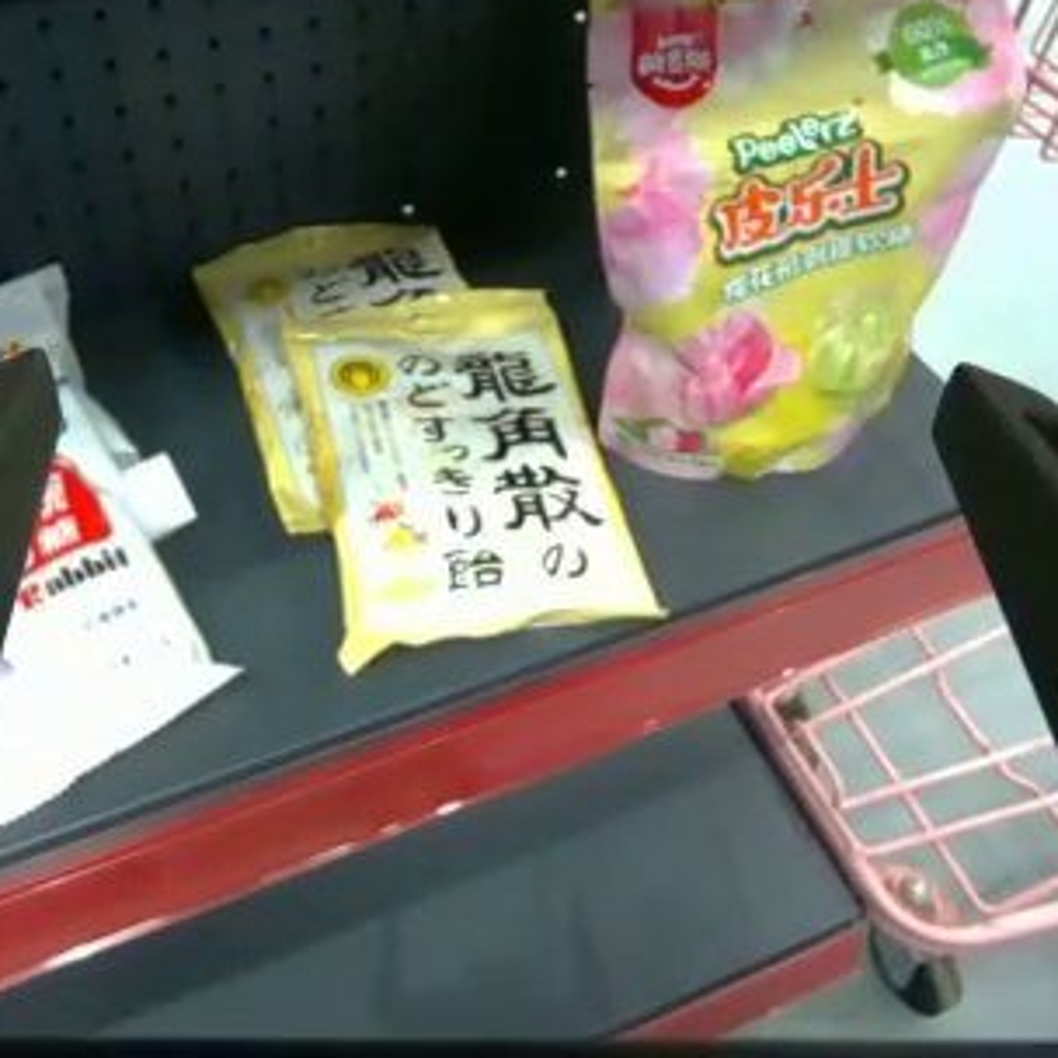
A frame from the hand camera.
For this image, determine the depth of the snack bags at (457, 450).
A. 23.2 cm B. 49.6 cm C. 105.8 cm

B.

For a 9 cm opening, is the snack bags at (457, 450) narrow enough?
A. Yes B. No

B.

